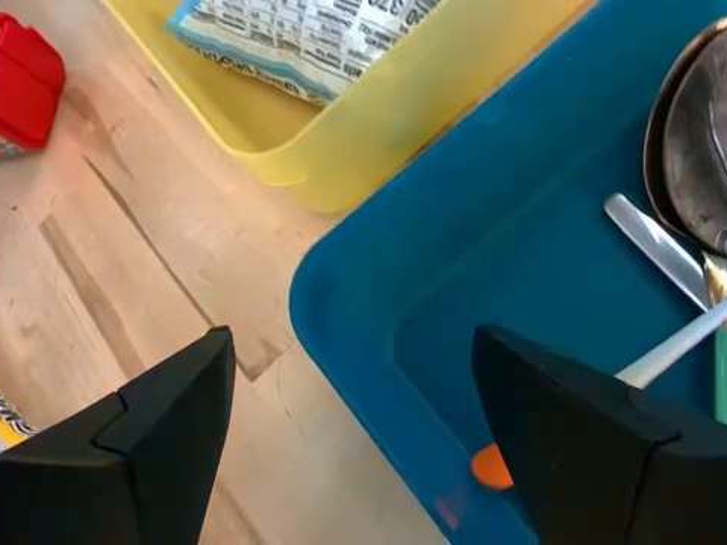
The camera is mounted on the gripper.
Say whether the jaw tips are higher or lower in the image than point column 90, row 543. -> The jaw tips are higher in the image.
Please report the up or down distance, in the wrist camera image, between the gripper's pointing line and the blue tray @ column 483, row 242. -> Jog 0.2 cm up.
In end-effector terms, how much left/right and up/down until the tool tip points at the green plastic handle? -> The offset is 10.6 cm to the right and 2.0 cm down.
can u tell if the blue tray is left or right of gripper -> Looks like right.
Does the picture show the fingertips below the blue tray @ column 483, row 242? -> Yes.
